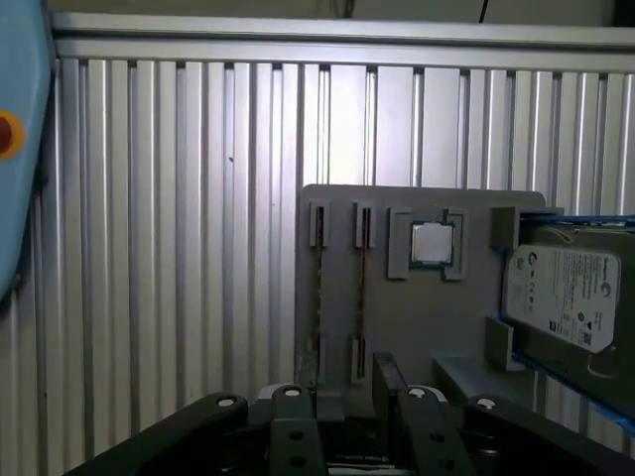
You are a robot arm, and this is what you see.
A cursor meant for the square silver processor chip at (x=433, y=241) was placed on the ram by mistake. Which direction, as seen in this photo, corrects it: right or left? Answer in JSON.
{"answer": "right"}

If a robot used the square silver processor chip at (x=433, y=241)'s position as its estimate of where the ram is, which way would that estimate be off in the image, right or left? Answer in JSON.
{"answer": "right"}

